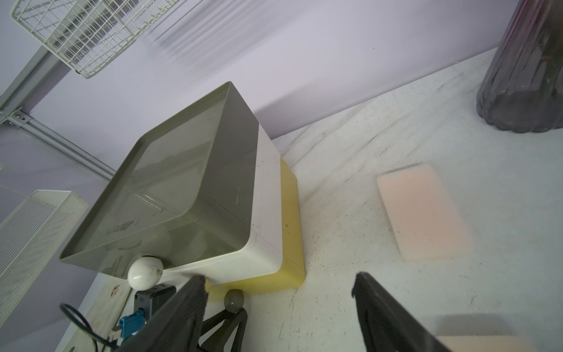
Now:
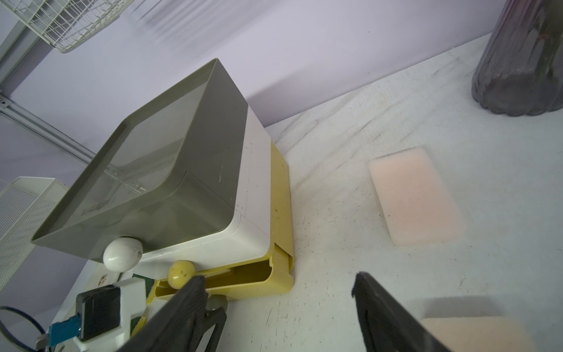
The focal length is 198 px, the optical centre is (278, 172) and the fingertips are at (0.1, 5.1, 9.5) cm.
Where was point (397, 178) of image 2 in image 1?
[405, 194]
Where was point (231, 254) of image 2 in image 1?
[247, 271]
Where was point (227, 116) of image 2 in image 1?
[241, 137]
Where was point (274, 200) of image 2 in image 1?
[284, 215]
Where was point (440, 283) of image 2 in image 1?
[451, 300]
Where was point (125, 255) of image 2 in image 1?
[146, 274]
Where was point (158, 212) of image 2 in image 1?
[180, 234]
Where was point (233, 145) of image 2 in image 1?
[247, 166]
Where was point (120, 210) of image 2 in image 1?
[145, 233]
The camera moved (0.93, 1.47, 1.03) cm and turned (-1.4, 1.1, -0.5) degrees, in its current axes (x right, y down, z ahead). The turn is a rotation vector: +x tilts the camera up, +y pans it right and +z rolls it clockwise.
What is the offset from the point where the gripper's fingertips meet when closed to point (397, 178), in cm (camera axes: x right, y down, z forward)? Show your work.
Match in image 1: (405, 194)
Lens distortion: small, but non-square pixels can throw off triangulation
Depth ~ 26.0 cm
Right of the camera = (x - centre x) * depth / focal length = (397 - 278) * 26.0 / 198 = 15.6 cm
Down from the camera = (y - centre y) * depth / focal length = (178 - 172) * 26.0 / 198 = 0.8 cm
Offset = (right, down, depth) - fingertips = (15.6, 0.8, 26.0) - (0.1, 5.1, 9.5) = (15.5, -4.3, 16.5) cm
Between the fingers? no
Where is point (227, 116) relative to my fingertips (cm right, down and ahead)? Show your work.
Match in image 1: (241, 137)
Lens distortion: small, but non-square pixels can throw off triangulation
Depth ~ 22.2 cm
Right of the camera ~ -5.7 cm
Down from the camera ~ -5.8 cm
Offset = (right, down, depth) - fingertips = (-5.7, -5.8, 22.2) - (0.1, 5.1, 9.5) = (-5.8, -10.9, 12.7) cm
Between the fingers? no
